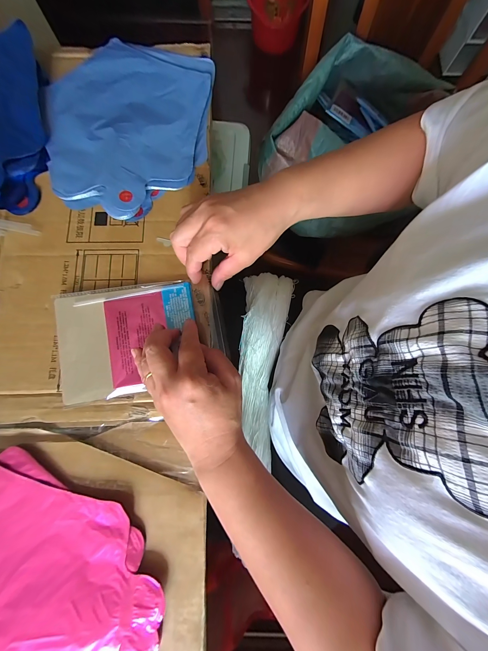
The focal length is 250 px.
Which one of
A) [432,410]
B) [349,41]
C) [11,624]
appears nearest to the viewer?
[432,410]

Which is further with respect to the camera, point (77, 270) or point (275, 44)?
point (275, 44)

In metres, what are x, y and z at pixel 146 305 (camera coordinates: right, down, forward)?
(-0.108, -0.022, 0.276)

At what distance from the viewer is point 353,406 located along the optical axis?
0.678 ft

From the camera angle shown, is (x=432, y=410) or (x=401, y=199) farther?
(x=401, y=199)

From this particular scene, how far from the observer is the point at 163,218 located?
0.31m

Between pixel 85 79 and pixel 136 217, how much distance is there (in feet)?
0.75

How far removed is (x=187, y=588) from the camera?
0.761ft

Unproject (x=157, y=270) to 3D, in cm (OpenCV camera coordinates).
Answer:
(-10.3, -6.5, 29.5)

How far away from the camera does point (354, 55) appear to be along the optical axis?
0.51m

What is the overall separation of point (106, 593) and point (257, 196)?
384mm

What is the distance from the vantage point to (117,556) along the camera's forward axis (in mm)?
228

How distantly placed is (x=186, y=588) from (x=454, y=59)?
2.43 metres

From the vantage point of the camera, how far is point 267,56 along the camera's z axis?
143.2 centimetres

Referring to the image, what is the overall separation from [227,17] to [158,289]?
2.08 m

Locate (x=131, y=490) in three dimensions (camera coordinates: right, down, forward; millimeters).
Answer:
(-113, 166, 250)

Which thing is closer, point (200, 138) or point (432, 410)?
point (432, 410)

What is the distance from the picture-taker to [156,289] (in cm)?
27.9

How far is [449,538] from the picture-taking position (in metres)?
0.13

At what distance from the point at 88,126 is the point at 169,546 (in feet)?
1.62

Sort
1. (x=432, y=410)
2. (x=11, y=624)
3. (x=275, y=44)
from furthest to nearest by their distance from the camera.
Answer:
1. (x=275, y=44)
2. (x=11, y=624)
3. (x=432, y=410)

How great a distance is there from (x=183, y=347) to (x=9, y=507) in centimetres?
23.2

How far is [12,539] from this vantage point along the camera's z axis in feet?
0.78
